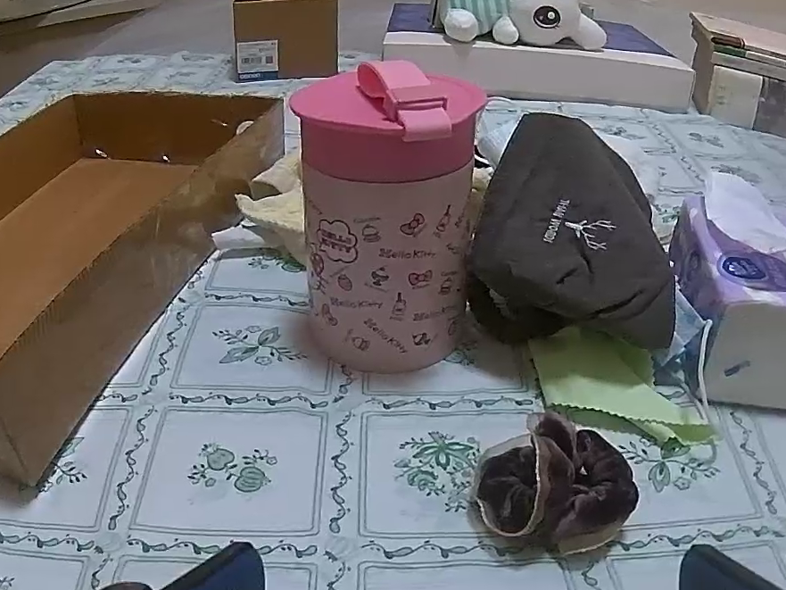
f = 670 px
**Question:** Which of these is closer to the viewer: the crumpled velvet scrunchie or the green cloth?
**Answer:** Pretty sure it's the crumpled velvet scrunchie.

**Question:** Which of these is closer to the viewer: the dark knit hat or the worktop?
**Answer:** Pretty sure it's the worktop.

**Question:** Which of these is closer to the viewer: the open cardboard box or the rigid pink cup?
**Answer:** Pretty sure it's the rigid pink cup.

